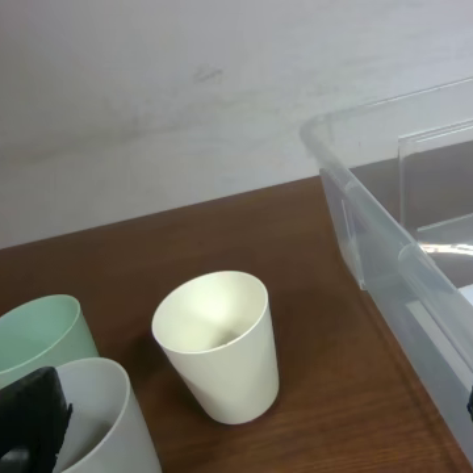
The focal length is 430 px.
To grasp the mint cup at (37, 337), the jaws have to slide left.
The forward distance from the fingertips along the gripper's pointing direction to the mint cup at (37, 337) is 19.0 centimetres.
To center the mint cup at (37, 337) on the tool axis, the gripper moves 18.2 centimetres to the left and 14.1 centimetres down.
